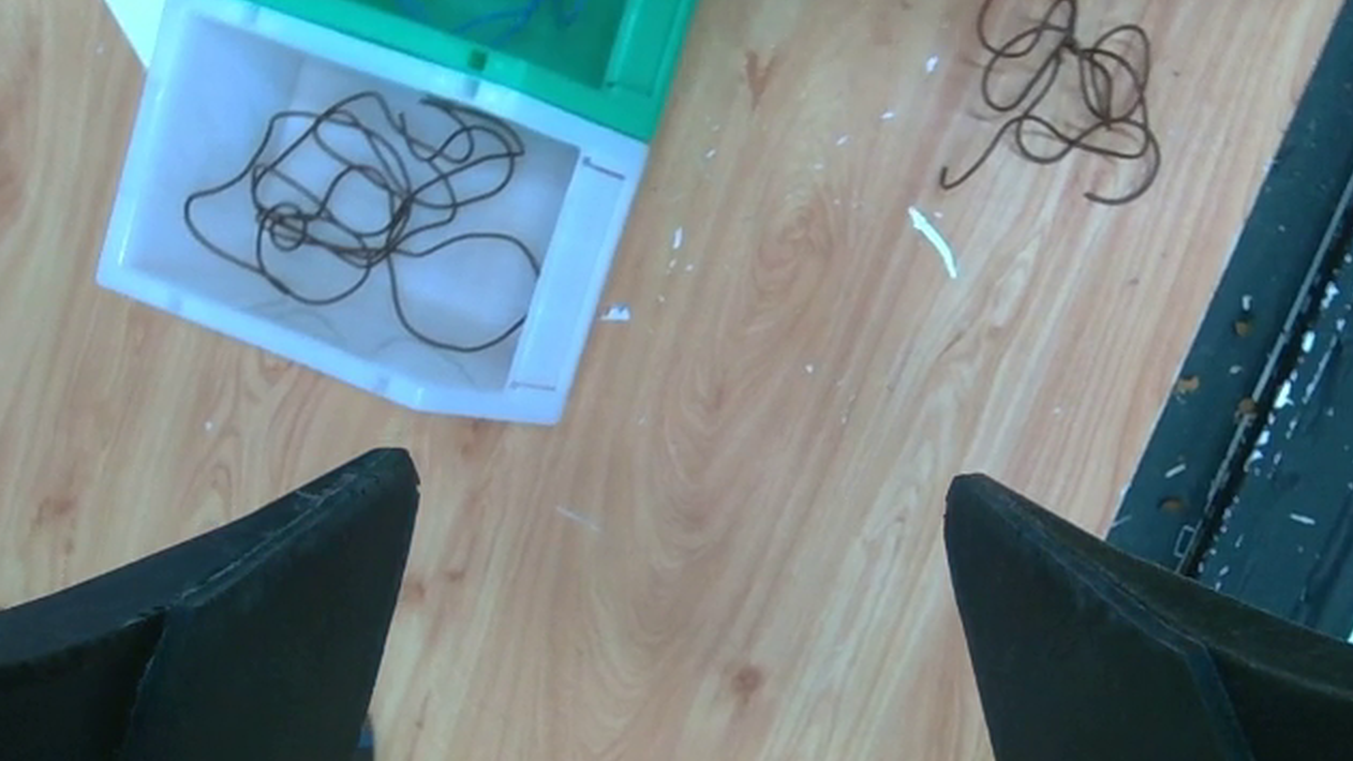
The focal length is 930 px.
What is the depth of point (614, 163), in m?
0.357
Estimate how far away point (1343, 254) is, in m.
0.362
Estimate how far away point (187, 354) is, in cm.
43.8
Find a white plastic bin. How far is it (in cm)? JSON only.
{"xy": [251, 63], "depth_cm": 37.2}
